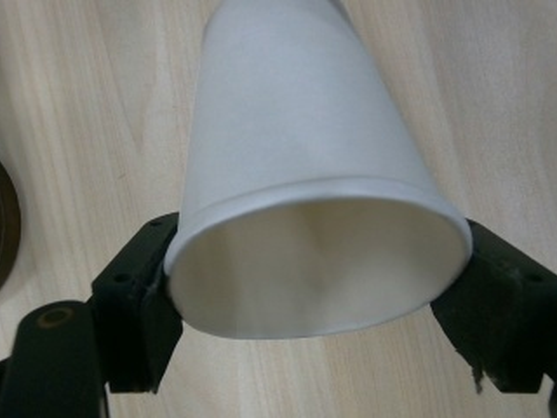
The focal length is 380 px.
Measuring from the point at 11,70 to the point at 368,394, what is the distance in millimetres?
254

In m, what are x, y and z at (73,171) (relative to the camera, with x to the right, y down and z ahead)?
(-0.110, -0.020, 0.201)

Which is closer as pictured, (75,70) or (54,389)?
(54,389)

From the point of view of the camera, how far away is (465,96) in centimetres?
17.5

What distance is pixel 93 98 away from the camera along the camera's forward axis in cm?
20.0

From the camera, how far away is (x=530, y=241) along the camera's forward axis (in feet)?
0.560

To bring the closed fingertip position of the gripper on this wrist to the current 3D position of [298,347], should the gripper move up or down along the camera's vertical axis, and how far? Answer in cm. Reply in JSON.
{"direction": "down", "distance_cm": 6.0}

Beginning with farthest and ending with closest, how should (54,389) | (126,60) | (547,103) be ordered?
1. (126,60)
2. (547,103)
3. (54,389)

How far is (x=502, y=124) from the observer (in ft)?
0.567

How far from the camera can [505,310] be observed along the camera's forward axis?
0.207 ft

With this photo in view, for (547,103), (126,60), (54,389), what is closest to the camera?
(54,389)

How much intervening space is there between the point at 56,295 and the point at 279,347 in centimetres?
12.3

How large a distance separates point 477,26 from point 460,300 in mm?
153

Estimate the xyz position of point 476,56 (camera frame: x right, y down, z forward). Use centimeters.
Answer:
(9.2, -7.1, 17.5)

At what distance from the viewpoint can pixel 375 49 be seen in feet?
0.594

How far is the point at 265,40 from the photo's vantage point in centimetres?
7.6

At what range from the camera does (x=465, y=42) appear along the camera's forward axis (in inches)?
6.92

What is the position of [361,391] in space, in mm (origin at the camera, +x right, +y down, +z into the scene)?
(39, 87, 179)

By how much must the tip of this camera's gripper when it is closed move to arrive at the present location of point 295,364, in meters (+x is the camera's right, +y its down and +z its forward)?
(-0.001, 0.068, 0.070)

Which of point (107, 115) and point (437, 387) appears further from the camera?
point (107, 115)

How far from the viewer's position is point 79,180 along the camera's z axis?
20.1 cm

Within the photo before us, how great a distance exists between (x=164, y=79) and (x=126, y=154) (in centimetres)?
4.4

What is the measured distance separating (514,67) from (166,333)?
18.6 cm

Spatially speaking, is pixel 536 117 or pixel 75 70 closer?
pixel 536 117

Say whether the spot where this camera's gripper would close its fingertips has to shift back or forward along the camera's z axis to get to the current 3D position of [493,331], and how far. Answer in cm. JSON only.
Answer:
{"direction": "back", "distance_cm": 4.7}

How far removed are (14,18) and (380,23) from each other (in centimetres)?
19.8

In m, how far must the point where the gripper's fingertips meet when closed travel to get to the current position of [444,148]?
0.099
